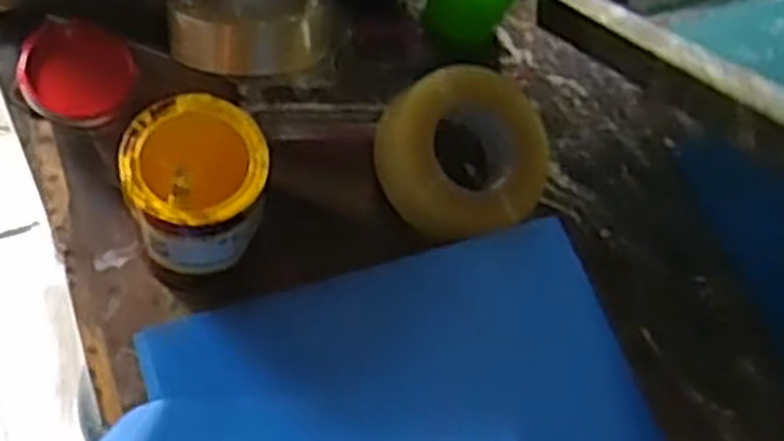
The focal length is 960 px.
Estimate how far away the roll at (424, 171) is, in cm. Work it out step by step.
Endpoints: (373, 156), (550, 156)
True size ≈ 15.8 cm
Size in pixels = 550 - 373 = 177 px
Depth = focal length · true size / size in pixels = 960 · 15.8 / 177 = 85.7 cm
